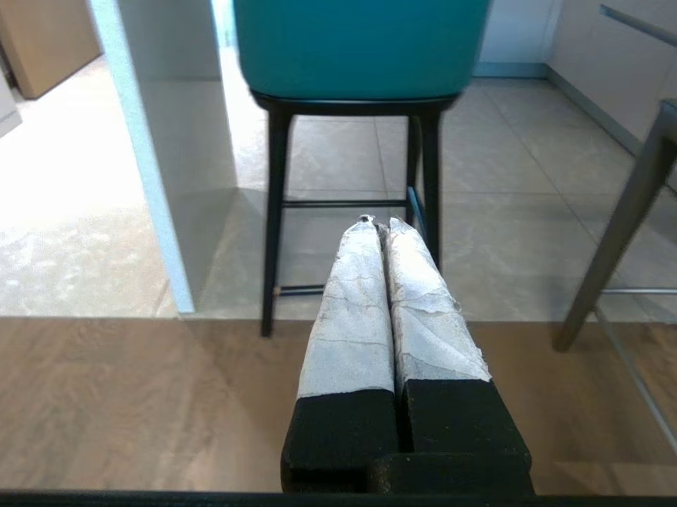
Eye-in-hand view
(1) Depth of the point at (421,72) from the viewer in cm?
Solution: The camera is 67.9 cm from the point at (421,72).
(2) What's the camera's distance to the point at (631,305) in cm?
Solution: Estimated at 113.0 cm.
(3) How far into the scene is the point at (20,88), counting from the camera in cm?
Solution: 212.8 cm or so.
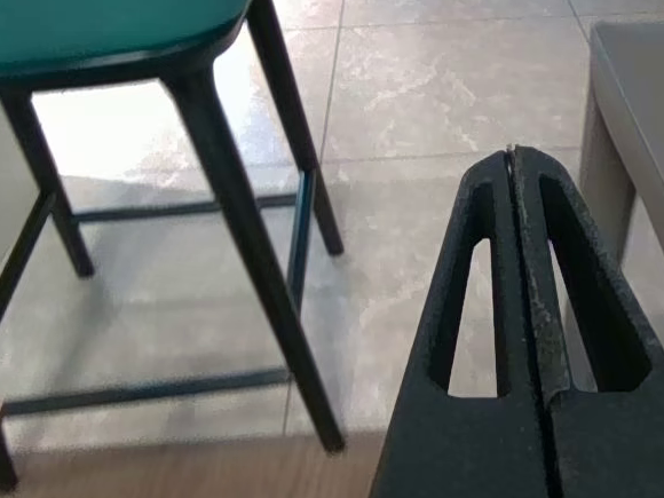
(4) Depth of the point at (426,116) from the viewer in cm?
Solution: The camera is 147.4 cm from the point at (426,116).
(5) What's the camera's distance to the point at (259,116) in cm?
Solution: Estimated at 155.3 cm.
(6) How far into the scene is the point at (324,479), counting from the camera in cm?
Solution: 89.6 cm or so.
